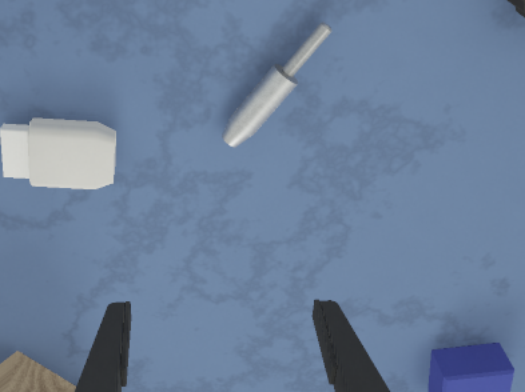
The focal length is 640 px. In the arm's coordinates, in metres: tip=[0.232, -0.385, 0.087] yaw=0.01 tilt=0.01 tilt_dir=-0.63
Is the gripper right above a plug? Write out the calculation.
Plug: pixel (270, 91)
Spot straight below the gripper: (205, 151)
Gap right in the picture ≈ 0.018 m
Gap up in the picture ≈ 0.026 m
Picture right, in the arm's axes = (cos(yaw), sin(yaw)) = (cos(0.01), sin(0.01)) = (1.000, 0.010)
Picture up, in the arm's axes = (-sin(yaw), cos(yaw)) = (-0.010, 1.000)
Move = gap right × picture right + gap up × picture up = 0.018 × (1.000, 0.010) + 0.026 × (-0.010, 1.000) = (0.018, 0.026) m
Goal = tip + move = (0.232, -0.385) + (0.018, 0.026) = (0.250, -0.359) m
Length of the move = √(0.018² + 0.026²) = 0.032 m
Lined up (within 0.02 m)? 0.032 ≥ 0.02, so no
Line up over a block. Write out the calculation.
Block: pixel (471, 370)
Spot straight below the gripper: (205, 151)
Gap right in the picture ≈ 0.102 m
Gap up in the picture ≈ -0.092 m
Picture right, in the arm's axes = (cos(yaw), sin(yaw)) = (cos(0.01), sin(0.01)) = (1.000, 0.010)
Picture up, in the arm's axes = (-sin(yaw), cos(yaw)) = (-0.010, 1.000)
Move = gap right × picture right + gap up × picture up = 0.102 × (1.000, 0.010) + (-0.092) × (-0.010, 1.000) = (0.103, -0.091) m
Goal = tip + move = (0.232, -0.385) + (0.103, -0.091) = (0.335, -0.476) m
Length of the move = √(0.103² + (-0.091)²) = 0.137 m
Lined up already (within 0.02 m)? 0.137 ≥ 0.02, so no
